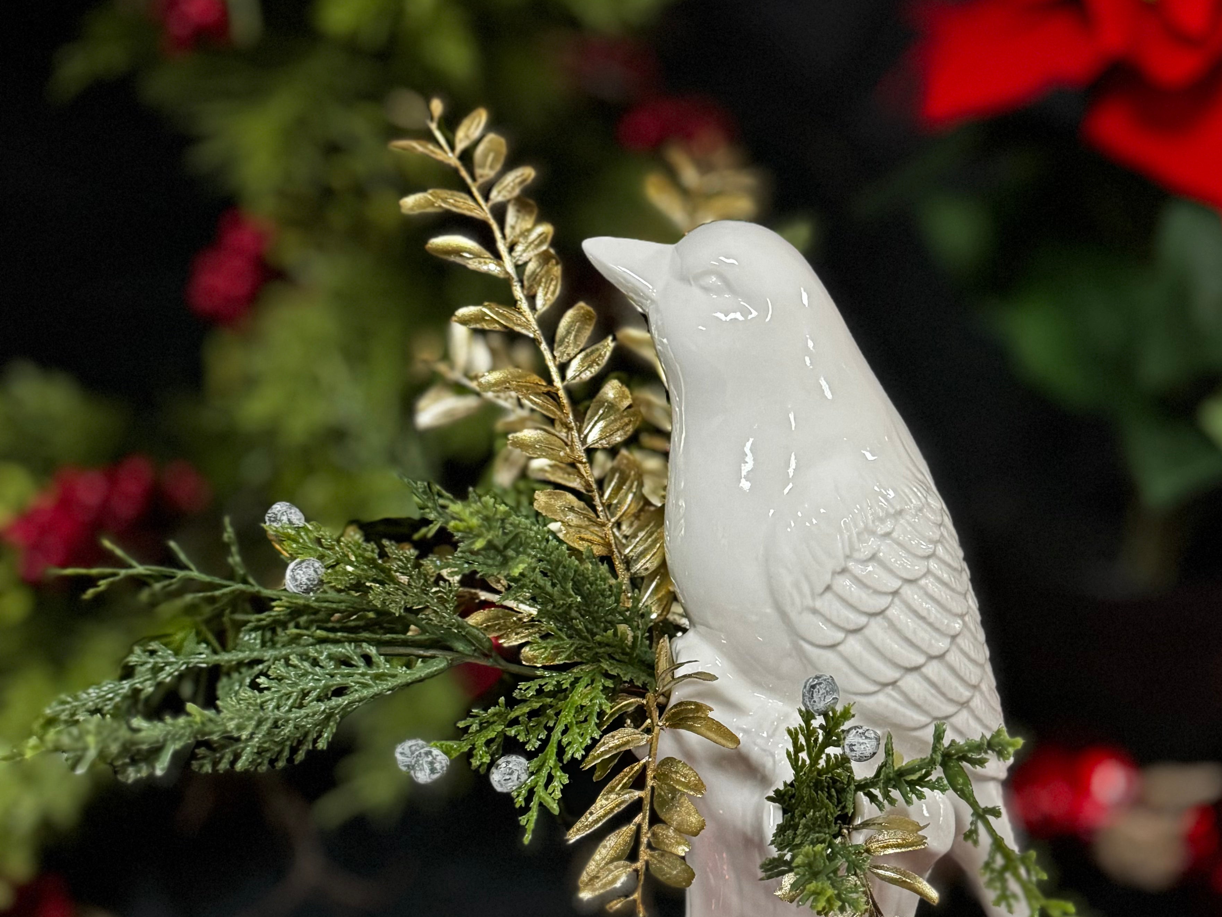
<question>What's the distance from my viewpoint to the gold leaf sprig @ column 577, row 495? Give it in centimeters.</question>
<answer>48.6</answer>
<question>Tell me the distance from the viewpoint to the white ceramic bird figurine. Give it in centimeters.</question>
<answer>45.9</answer>
<question>Can you tell how far pixel column 1052, row 233 is from the camera? Give it in centimeters.</question>
<answer>66.0</answer>
<question>Which is nearest the camera out of pixel column 564, row 489 and pixel column 1166, row 38?</question>
<answer>pixel column 564, row 489</answer>
<question>What is the true 3D distance from the gold leaf sprig @ column 577, row 495 to the white ceramic bird figurine @ column 775, row 618? Give it in centimeters.</question>
<answer>5.2</answer>
<question>Estimate the camera's range to pixel column 595, row 440. Give it in centimeters.</question>
<answer>48.0</answer>
